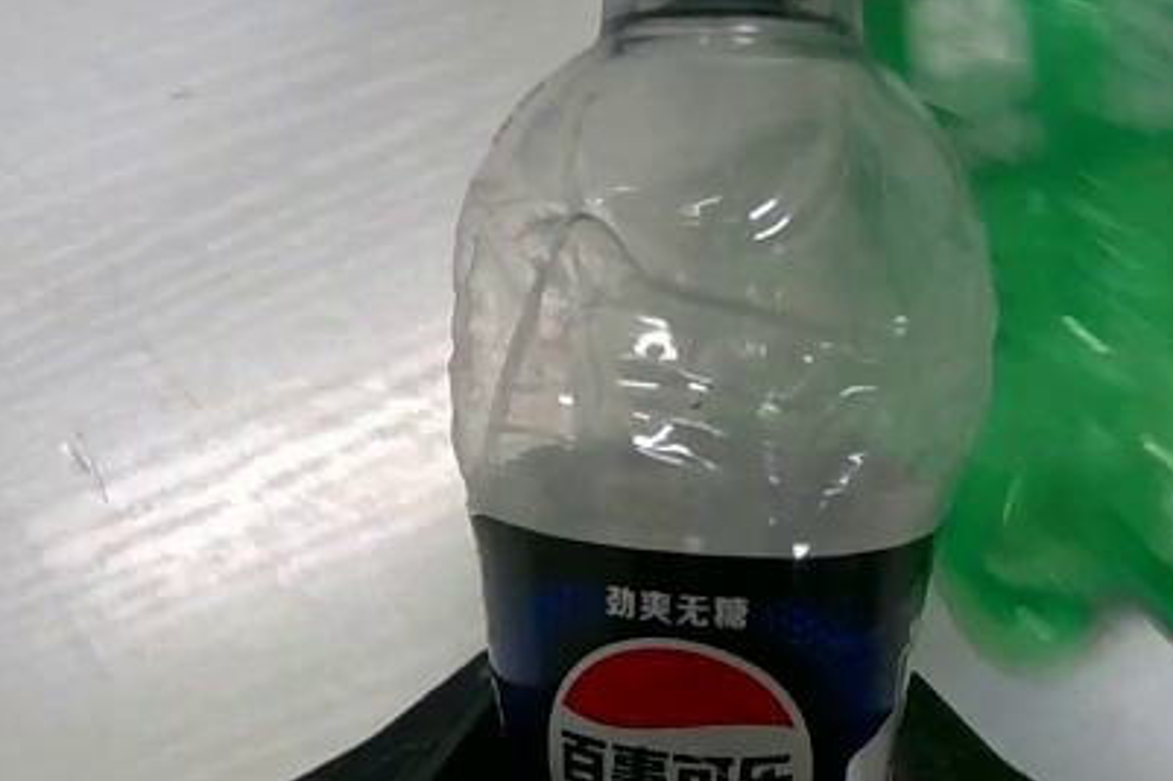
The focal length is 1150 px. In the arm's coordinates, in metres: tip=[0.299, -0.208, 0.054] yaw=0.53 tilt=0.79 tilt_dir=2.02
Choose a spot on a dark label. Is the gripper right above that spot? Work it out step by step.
Dark label: at (697, 703)
Where the gripper would land: (699, 689)
Offset right in the picture ≈ -0.001 m
Offset up in the picture ≈ 0.009 m
Picture right, in the arm's axes = (cos(yaw), sin(yaw)) = (cos(0.53), sin(0.53)) = (0.863, 0.506)
Picture up, in the arm's axes = (-sin(yaw), cos(yaw)) = (-0.506, 0.863)
Move = offset right * picture right + offset up * picture up = -0.001 * (0.863, 0.506) + 0.009 * (-0.506, 0.863) = (-0.005, 0.007) m
New position = tip + move = (0.299, -0.208) + (-0.005, 0.007) = (0.294, -0.201) m
Length of the move = sqrt((-0.005)^2 + 0.007^2) = 0.009 m
Lined up (within 0.02 m)? 0.009 < 0.02, so yes
